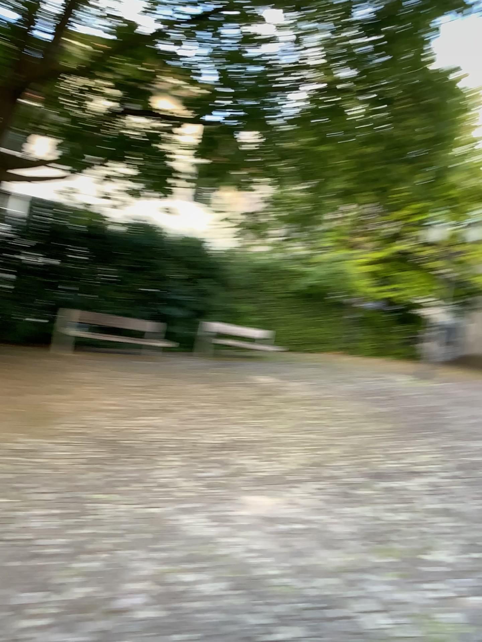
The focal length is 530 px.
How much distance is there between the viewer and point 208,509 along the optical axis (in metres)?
3.26

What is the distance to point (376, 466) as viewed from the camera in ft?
15.0

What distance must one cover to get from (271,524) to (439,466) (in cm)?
227

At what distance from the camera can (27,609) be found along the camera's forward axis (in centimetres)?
205

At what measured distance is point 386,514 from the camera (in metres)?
3.57

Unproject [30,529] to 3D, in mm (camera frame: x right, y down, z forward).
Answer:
(-1075, 1102, 2727)

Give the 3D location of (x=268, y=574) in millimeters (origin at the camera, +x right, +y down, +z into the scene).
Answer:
(138, 1258, 2572)

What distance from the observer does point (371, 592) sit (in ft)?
8.28

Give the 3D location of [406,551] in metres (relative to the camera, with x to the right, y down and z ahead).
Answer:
(0.95, 1.35, 3.03)

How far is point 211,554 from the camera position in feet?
8.83

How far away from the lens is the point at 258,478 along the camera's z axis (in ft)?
12.9

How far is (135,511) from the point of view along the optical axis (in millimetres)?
3088

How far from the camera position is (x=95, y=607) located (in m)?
2.13

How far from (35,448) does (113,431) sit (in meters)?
0.78
